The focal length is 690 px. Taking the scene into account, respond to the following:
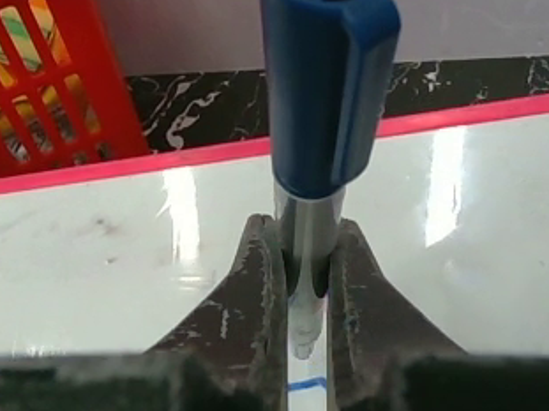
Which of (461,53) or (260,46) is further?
(260,46)

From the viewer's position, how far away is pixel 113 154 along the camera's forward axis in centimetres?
43.6

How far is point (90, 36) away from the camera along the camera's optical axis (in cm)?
37.9

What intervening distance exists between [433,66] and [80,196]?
0.403 m

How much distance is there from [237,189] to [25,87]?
20.6 centimetres

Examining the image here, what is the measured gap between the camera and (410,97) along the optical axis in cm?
55.5

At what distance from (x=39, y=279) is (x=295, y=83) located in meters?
0.199

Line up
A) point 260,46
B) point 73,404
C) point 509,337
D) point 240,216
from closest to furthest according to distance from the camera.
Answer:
point 73,404 < point 509,337 < point 240,216 < point 260,46

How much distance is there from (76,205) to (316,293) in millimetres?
137

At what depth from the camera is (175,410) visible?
40mm

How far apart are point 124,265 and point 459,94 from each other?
0.377m

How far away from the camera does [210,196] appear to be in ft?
0.766

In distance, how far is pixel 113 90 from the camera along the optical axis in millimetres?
408

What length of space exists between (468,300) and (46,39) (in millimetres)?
279

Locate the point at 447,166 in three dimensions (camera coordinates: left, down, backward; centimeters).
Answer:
(-5.4, -1.2, -21.4)

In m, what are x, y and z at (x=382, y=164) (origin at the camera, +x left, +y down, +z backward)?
(-0.034, -0.013, -0.219)

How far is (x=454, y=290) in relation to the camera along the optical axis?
0.682 feet

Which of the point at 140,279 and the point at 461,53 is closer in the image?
the point at 140,279

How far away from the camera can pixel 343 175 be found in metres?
0.091

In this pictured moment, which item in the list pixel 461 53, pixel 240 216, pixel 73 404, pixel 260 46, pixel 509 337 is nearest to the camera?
pixel 73 404

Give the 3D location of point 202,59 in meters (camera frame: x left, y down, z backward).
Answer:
(0.070, -0.143, -0.668)

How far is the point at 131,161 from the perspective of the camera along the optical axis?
0.796 ft

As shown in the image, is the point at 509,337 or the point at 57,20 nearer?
the point at 509,337
